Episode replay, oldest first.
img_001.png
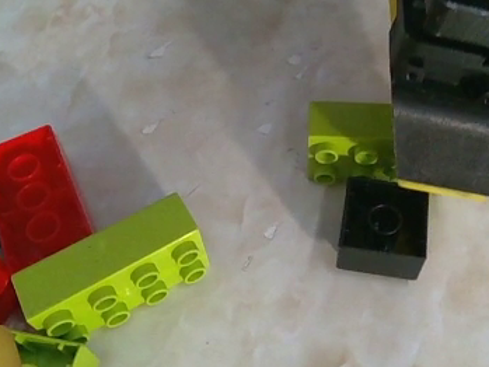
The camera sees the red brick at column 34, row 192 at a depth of 0.229 m.
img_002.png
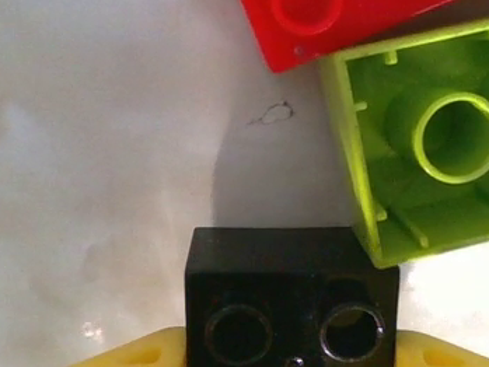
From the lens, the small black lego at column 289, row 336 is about 0.081 m away.
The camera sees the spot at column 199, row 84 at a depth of 0.095 m.
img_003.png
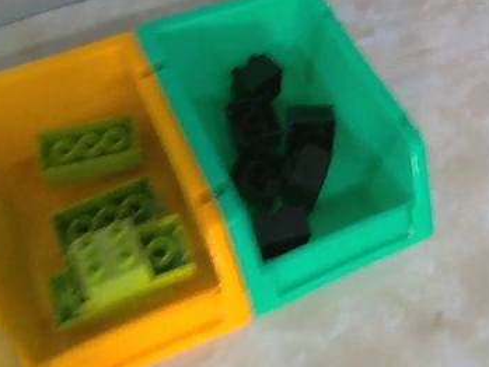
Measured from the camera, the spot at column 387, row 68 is 0.423 m away.
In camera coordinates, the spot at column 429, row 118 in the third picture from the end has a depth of 0.158 m.
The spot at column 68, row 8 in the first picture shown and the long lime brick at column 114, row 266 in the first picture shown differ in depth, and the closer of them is the long lime brick at column 114, row 266 in the first picture shown.
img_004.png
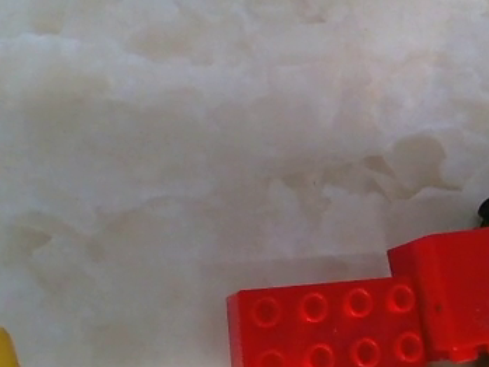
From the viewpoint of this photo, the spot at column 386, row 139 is 0.230 m away.
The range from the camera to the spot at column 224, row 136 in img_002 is 0.097 m.
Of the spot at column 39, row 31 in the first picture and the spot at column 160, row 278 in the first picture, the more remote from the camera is the spot at column 39, row 31 in the first picture.
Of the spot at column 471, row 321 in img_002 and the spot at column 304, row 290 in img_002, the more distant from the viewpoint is the spot at column 471, row 321 in img_002.
